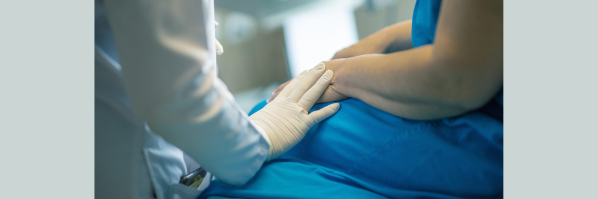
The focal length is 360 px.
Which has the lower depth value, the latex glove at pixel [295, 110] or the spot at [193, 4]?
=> The spot at [193, 4]
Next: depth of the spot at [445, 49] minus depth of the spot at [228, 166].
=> -96 mm
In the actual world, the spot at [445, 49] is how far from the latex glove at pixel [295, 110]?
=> 273 mm
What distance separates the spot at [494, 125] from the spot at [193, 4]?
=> 422 mm
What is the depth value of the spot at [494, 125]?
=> 488 mm
